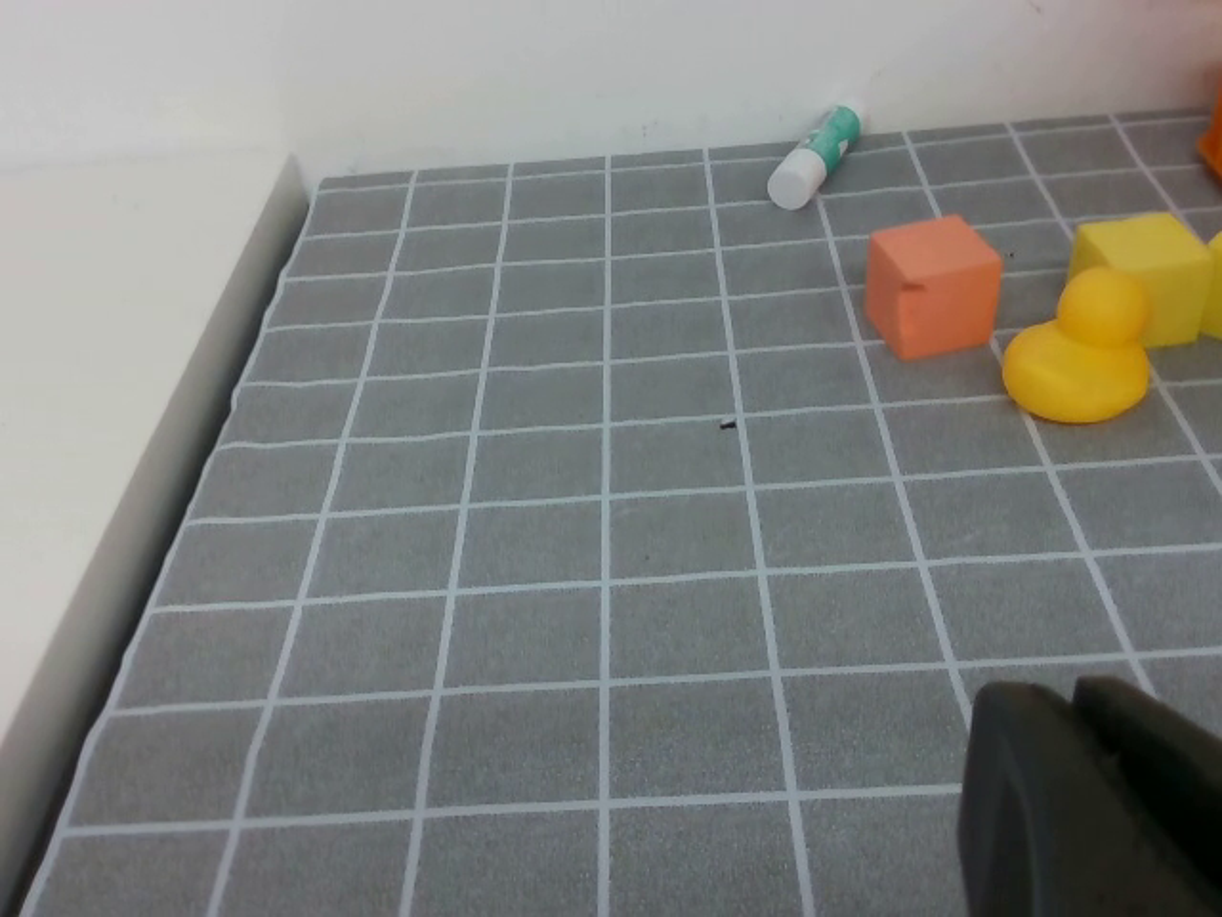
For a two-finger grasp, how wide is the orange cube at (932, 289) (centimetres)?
5.6 cm
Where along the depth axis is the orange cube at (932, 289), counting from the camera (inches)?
17.4 in
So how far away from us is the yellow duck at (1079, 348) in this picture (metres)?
0.413 m
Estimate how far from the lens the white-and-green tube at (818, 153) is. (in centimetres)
57.7 cm
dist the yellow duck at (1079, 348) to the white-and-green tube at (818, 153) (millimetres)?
210 mm
